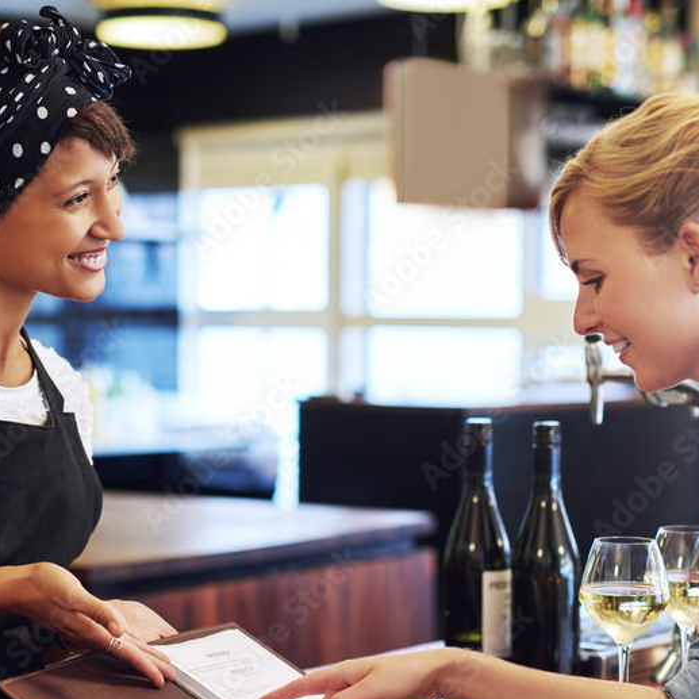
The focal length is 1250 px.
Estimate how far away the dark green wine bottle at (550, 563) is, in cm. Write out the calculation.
Edges: (547, 421), (546, 671)
True size ≈ 34.0 cm
Apparent size = √((547 − 546)² + (671 − 421)²) = 250 px
Distance = focal length × true size / apparent size = 1250 × 34.0 / 250 = 170.0 cm
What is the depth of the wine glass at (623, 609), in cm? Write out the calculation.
Edges: (623, 537), (623, 682)
True size ≈ 16.8 cm
Apparent size = 682 − 537 = 145 px
Distance = focal length × true size / apparent size = 1250 × 16.8 / 145 = 144.8 cm
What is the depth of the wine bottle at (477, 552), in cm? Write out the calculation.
Edges: (477, 417), (477, 650)
True size ≈ 33.0 cm
Apparent size = 650 − 417 = 233 px
Distance = focal length × true size / apparent size = 1250 × 33.0 / 233 = 177.0 cm
